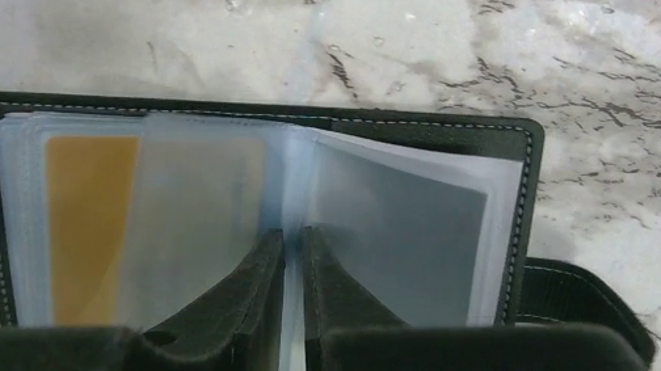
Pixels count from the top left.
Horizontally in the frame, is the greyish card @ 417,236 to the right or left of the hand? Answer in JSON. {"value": "right"}
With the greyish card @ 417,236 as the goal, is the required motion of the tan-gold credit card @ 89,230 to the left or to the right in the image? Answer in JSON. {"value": "right"}
